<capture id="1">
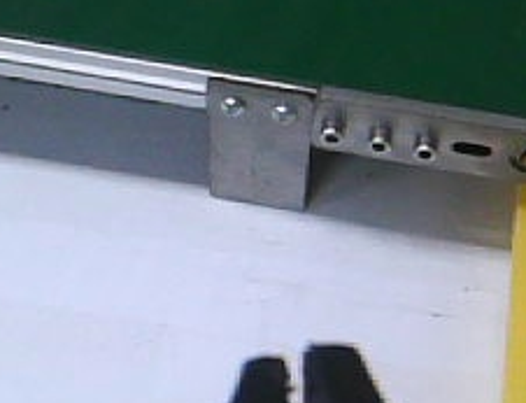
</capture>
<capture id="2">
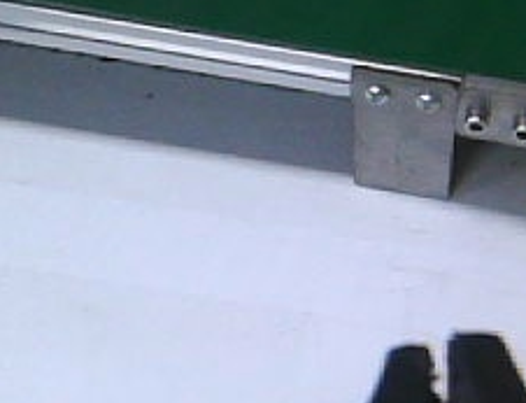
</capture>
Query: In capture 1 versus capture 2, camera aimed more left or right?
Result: Right.
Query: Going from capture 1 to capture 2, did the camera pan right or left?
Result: Left.
